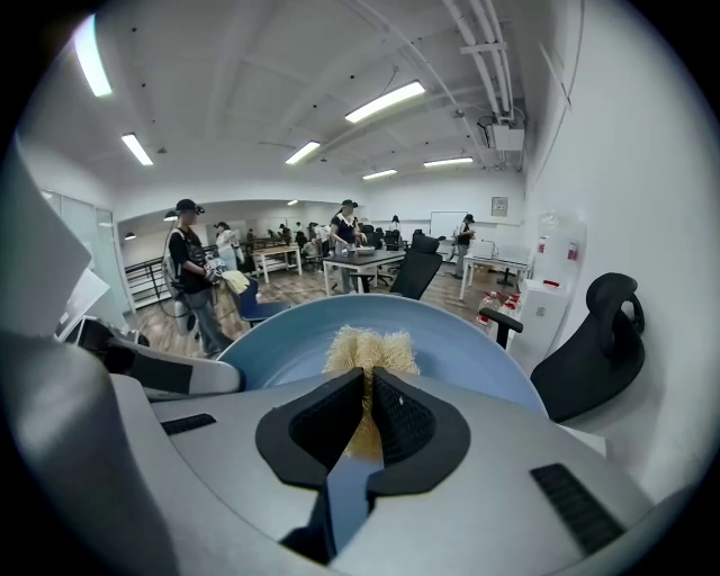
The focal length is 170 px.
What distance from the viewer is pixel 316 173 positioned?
4.68 m

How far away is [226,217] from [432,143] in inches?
232.80

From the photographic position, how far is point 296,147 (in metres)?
3.53

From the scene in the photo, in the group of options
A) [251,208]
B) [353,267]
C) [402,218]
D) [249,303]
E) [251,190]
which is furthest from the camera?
[402,218]

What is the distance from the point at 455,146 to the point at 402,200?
2.54 meters

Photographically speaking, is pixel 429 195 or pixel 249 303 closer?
pixel 249 303

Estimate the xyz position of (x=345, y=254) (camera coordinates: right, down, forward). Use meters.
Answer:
(-0.333, -0.504, 2.501)

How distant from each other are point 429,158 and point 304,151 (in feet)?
10.86

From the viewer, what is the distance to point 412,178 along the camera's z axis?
5.07 m

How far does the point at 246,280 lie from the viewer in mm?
1513

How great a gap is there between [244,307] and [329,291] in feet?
4.32

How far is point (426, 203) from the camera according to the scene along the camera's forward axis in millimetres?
5061

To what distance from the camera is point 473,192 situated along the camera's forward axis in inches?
163.01

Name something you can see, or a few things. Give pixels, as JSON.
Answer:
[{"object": "sponge", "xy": [370, 356]}]

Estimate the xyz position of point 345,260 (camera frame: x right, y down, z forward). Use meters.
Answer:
(-0.290, -0.367, 2.187)

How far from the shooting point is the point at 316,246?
4.53m

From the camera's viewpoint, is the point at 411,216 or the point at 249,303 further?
the point at 411,216

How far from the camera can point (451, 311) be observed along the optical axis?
93.20 inches
